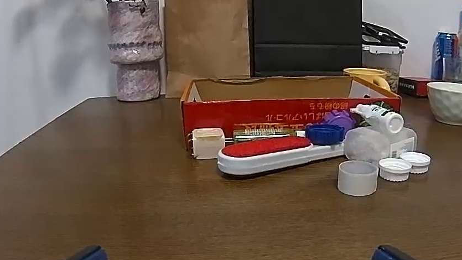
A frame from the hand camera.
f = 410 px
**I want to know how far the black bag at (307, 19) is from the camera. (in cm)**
90.7 cm

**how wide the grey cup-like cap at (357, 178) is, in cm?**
4.4 cm

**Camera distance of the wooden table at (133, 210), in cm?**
42.0 cm

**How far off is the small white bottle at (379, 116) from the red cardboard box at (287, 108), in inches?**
5.4 in

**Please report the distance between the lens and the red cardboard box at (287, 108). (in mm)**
592 mm

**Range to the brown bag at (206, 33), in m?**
0.962 m

